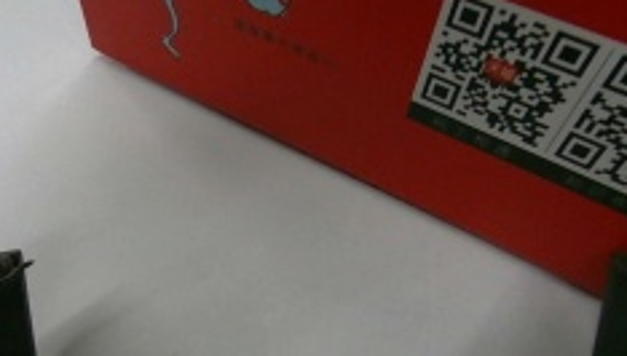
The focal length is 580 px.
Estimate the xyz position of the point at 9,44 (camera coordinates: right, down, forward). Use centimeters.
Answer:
(-7.1, -3.1, 13.2)

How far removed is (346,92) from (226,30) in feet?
0.072

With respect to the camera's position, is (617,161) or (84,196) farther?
(84,196)

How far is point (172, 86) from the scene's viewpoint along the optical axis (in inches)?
4.91

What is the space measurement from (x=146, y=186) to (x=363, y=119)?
0.047 meters

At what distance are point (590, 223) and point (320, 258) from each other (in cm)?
4.4

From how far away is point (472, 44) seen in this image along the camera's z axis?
0.074 m

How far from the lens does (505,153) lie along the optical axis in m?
0.084

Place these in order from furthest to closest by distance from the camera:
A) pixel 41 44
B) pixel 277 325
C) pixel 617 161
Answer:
pixel 41 44 → pixel 277 325 → pixel 617 161

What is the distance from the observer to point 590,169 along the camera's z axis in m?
0.078

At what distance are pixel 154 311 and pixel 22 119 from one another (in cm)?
5.4

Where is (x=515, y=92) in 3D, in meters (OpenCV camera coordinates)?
(0.025, -0.011, 0.076)

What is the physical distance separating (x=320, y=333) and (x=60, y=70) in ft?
0.271

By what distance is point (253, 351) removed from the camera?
3.80 inches

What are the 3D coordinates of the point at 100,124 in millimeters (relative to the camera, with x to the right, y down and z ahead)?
(-45, -11, 121)

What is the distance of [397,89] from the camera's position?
0.280 feet

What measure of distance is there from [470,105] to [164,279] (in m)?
0.060

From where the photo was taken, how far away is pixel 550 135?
7.8 centimetres

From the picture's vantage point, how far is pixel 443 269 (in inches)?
4.18

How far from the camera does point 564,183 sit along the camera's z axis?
0.082 m

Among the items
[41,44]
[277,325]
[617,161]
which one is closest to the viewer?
[617,161]

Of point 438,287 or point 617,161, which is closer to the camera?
point 617,161

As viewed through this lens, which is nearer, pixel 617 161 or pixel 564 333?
pixel 617 161
